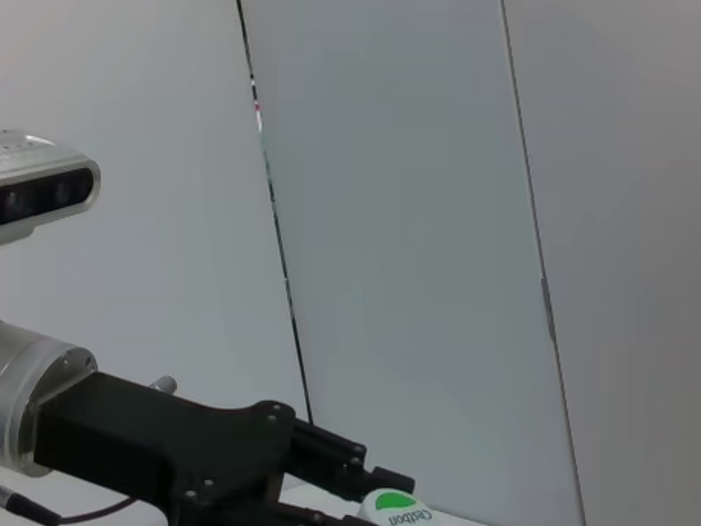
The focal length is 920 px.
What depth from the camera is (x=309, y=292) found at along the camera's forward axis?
38.78 inches

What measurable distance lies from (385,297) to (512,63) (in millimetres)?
275

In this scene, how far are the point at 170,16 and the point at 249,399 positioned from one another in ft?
1.34

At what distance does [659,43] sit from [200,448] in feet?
1.24

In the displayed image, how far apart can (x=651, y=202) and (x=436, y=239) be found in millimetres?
228

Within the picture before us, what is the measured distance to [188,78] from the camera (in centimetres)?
97.0

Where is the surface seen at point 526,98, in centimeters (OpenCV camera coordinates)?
(12.7, -11.9, 67.2)

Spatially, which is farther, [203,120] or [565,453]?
[203,120]

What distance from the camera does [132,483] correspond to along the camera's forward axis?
0.38 meters

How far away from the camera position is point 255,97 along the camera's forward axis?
3.291 feet

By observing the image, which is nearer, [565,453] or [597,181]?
[597,181]

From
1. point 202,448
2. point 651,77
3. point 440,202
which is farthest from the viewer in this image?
point 440,202

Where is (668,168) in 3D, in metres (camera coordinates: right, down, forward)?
(0.199, -0.059, 0.582)

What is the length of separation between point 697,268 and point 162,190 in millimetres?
560

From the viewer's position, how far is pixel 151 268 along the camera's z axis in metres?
0.95

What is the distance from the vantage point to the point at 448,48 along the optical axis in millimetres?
732

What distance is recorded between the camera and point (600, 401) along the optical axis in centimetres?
66.5

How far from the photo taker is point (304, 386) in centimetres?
102.8

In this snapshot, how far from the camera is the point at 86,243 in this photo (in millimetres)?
913

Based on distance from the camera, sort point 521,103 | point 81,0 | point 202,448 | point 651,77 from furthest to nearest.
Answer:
point 81,0, point 521,103, point 651,77, point 202,448

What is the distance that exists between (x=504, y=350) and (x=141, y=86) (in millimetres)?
464

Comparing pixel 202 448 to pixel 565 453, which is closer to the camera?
pixel 202 448

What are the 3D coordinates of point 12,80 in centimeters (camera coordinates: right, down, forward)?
(-31.7, -17.1, 88.2)
